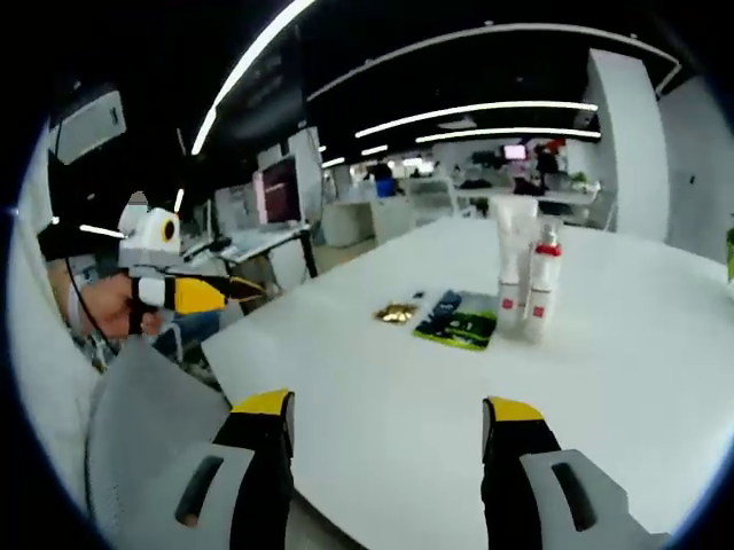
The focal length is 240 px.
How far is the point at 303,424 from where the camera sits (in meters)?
0.230

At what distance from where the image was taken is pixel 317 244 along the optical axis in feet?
12.818

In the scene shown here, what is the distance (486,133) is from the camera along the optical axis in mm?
3871

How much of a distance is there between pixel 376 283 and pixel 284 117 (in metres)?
0.513

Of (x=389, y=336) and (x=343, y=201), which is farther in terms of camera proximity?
(x=343, y=201)

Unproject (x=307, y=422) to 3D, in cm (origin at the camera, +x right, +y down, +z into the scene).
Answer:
(-8.3, 15.3, 23.3)

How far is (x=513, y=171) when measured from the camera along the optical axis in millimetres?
3902

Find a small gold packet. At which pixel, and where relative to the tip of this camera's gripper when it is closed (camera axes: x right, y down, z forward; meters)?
(398, 311), offset (0.018, -0.012, 0.297)

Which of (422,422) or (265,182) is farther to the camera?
(265,182)

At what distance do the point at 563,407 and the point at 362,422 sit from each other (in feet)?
0.710

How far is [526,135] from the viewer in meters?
3.486

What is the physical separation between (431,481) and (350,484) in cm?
7.1

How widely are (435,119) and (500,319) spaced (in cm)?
526.3

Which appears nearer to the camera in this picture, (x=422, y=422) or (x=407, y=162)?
(x=422, y=422)

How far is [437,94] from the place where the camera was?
10.535 feet

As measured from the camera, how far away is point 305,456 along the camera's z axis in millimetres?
191

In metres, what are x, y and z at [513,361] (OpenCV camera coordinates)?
(0.163, 0.094, 0.261)

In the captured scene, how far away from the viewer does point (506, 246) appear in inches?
11.36
